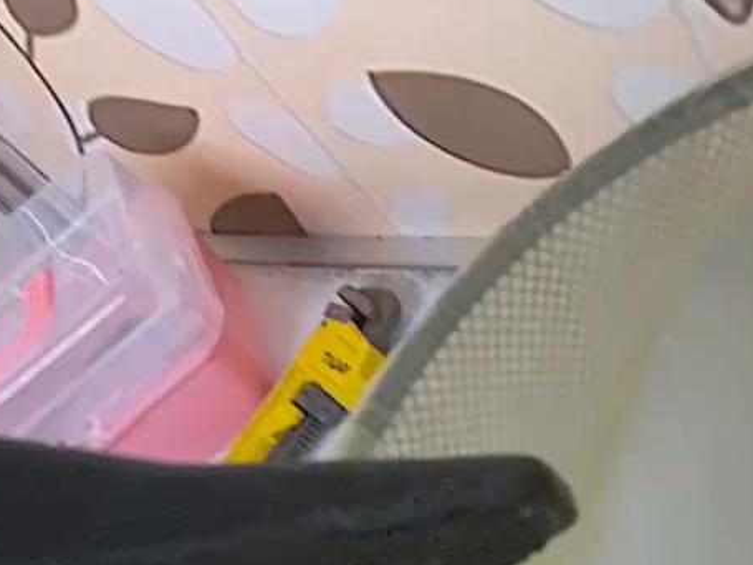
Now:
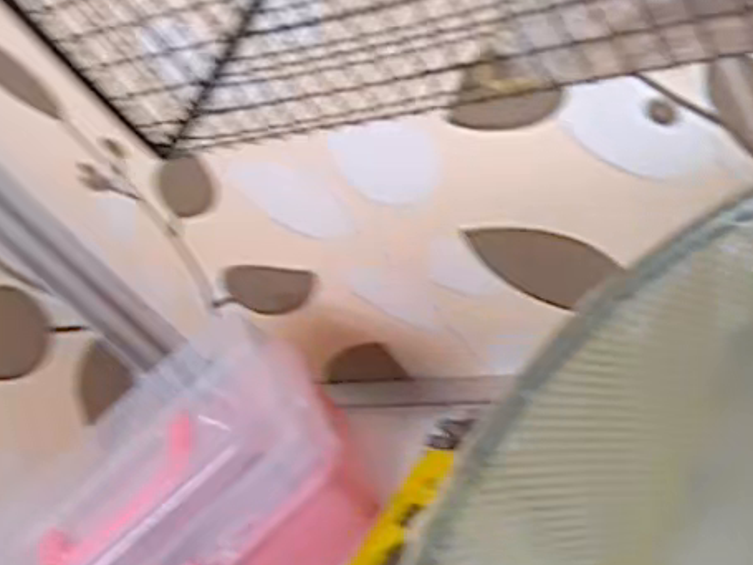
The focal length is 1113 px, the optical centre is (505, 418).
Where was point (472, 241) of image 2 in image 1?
[379, 84]
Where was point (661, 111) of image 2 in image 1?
out of view
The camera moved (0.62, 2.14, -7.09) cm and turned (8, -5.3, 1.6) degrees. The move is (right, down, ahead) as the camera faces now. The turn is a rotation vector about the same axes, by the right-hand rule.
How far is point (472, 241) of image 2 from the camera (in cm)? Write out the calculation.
Same point in image 1: (379, 84)
Lens distortion: small, but non-square pixels can throw off triangulation
Depth: about 70.5 cm
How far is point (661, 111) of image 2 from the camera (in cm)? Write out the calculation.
Same point in image 1: out of view, so can't triangulate
Depth: about 56.1 cm
